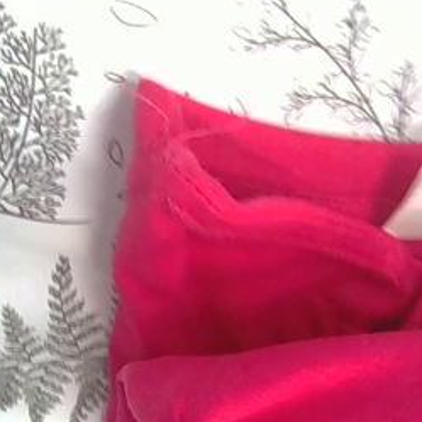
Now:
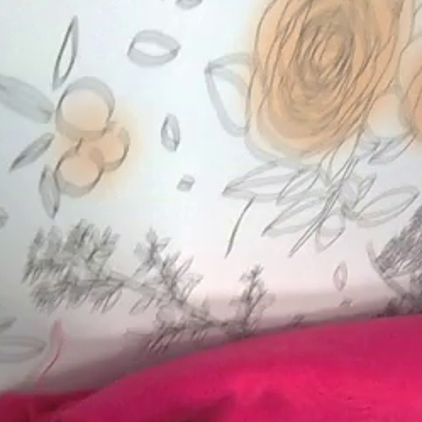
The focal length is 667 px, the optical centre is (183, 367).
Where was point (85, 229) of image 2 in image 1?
out of view
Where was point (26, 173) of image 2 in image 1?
out of view
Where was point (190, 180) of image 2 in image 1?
out of view
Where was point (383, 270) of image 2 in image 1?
out of view
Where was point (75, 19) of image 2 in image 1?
out of view
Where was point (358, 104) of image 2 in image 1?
out of view
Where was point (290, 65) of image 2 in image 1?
out of view
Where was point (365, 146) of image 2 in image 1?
out of view
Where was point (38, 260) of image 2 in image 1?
out of view
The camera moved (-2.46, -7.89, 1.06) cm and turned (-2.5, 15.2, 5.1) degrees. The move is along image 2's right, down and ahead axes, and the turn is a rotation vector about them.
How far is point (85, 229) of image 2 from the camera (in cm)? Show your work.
In image 1: out of view, so can't triangulate
Depth ≈ 11.7 cm
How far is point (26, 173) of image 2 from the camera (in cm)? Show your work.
In image 1: out of view, so can't triangulate
Depth ≈ 10.4 cm
